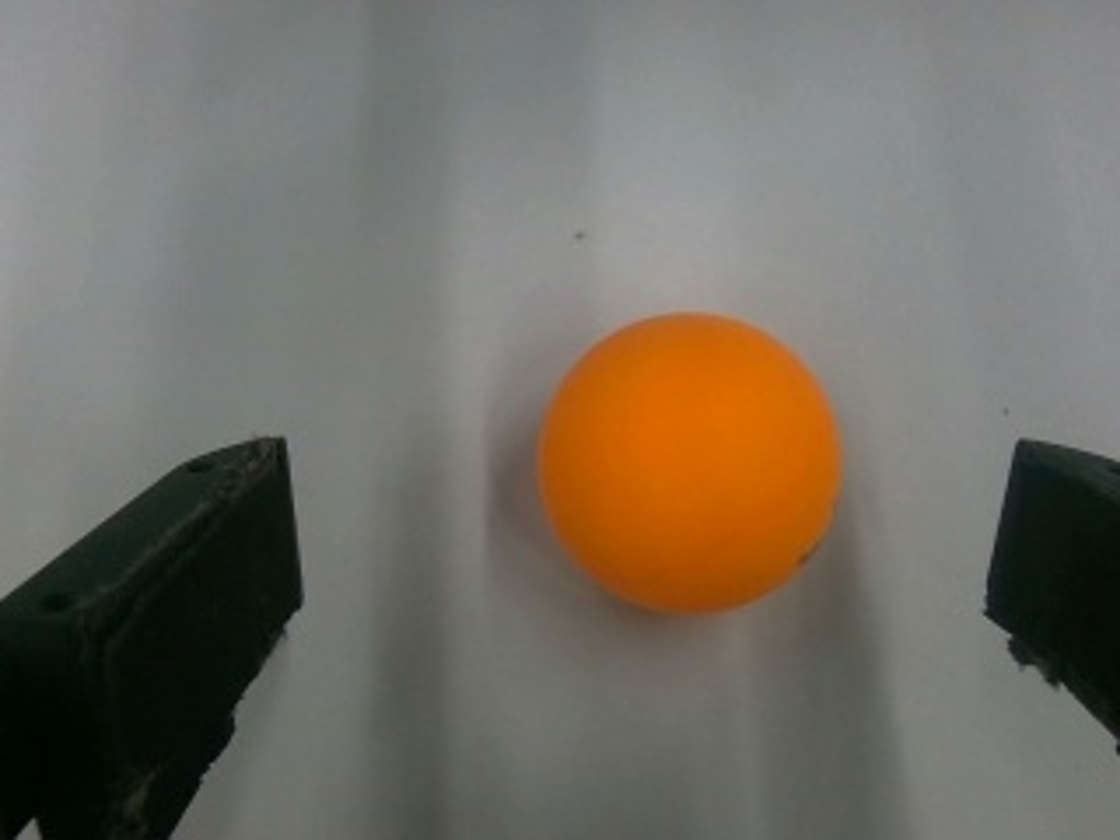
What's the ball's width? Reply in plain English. I'd put it at 3.8 centimeters.
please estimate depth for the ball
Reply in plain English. I'd say 8.9 centimeters.
